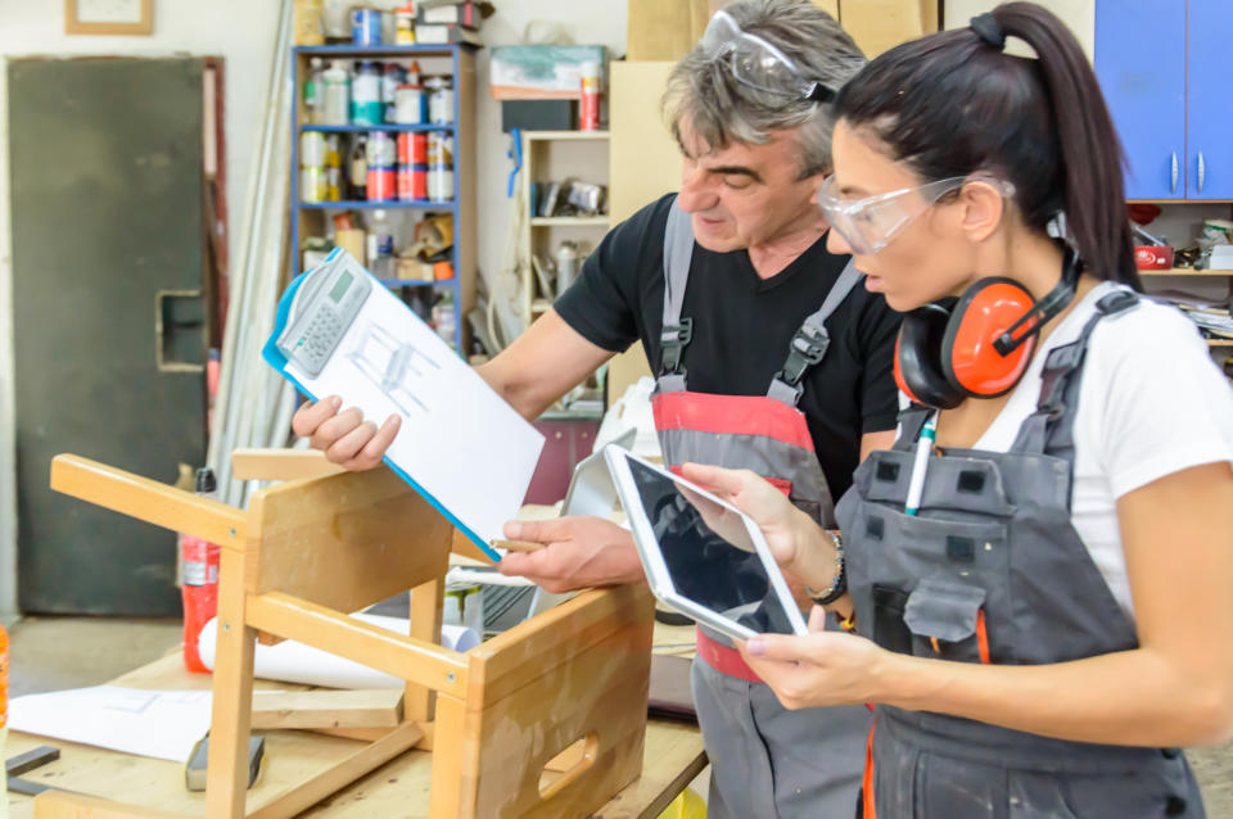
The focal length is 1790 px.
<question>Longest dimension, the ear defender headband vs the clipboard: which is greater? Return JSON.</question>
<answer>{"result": "clipboard"}</answer>
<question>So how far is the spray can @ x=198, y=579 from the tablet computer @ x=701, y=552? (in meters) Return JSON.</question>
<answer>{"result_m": 0.81}</answer>
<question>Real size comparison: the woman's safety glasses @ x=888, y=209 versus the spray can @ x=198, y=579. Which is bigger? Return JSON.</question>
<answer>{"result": "spray can"}</answer>
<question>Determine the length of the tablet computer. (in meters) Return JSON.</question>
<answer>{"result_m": 0.22}</answer>
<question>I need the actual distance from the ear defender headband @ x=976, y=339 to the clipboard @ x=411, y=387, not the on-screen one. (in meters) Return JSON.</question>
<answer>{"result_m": 0.65}</answer>
